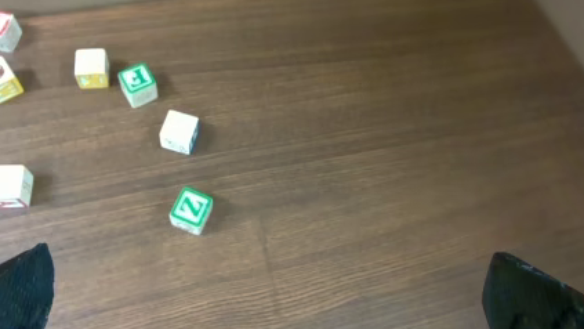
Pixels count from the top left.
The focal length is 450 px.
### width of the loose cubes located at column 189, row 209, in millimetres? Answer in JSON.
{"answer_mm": 34}

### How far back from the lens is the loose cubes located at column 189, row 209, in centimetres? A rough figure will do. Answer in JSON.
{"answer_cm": 40}

